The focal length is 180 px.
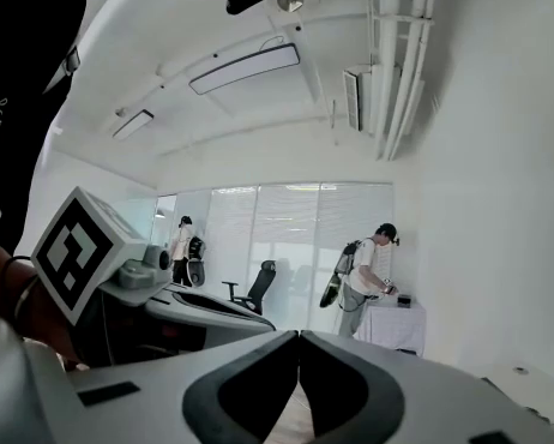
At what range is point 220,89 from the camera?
2524 mm

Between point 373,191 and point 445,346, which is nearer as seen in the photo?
point 445,346

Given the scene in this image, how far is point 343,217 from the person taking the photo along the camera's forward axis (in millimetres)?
2468

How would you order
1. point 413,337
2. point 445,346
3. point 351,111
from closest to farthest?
point 445,346 < point 413,337 < point 351,111

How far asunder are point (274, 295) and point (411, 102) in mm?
2941

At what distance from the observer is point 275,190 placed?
2958mm

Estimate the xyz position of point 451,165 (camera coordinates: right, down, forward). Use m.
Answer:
(1.417, -0.529, 1.089)

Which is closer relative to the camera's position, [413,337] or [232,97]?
[413,337]

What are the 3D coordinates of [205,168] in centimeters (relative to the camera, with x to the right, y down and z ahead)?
(-147.0, -110.9, 364.6)

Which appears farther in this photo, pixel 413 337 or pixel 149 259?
pixel 413 337

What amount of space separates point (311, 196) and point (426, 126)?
1.781m

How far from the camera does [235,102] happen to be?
278.4cm

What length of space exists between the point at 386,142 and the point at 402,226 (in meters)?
1.156

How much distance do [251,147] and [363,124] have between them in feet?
6.612

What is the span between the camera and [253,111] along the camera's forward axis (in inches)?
115.81

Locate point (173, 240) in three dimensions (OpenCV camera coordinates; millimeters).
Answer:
(-1685, 267, 2765)

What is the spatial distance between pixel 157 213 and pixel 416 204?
508.1 cm

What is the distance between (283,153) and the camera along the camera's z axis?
10.003 ft

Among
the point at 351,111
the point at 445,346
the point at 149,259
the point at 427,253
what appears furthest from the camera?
the point at 351,111

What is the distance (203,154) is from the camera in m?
3.784

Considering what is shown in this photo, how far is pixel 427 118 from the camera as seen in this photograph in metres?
1.500

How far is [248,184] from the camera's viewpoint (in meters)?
3.158

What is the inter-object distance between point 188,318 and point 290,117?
11.328ft
